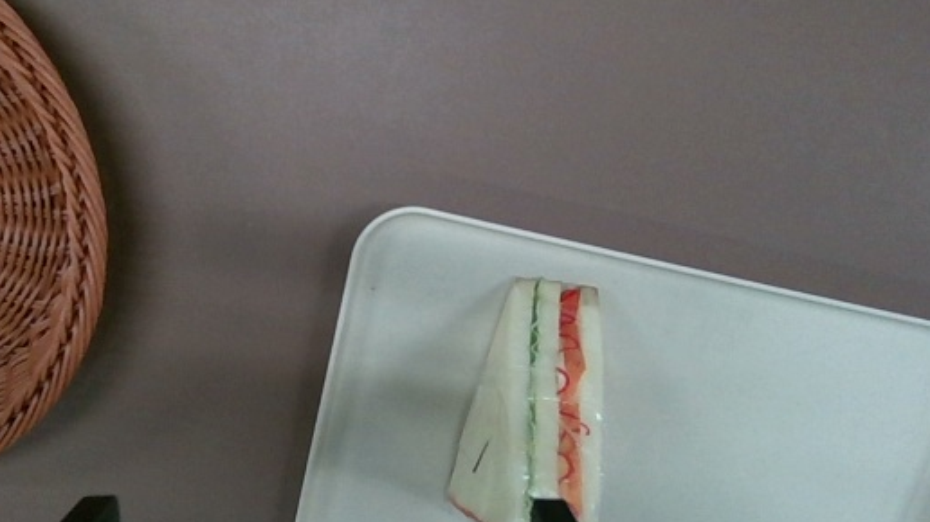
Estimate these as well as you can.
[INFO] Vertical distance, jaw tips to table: 0.24 meters
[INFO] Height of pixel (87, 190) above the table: 0.06 meters
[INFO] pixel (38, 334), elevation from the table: 0.02 meters
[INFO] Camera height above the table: 0.39 meters
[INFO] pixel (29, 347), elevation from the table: 0.02 meters
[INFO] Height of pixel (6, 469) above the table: 0.00 meters
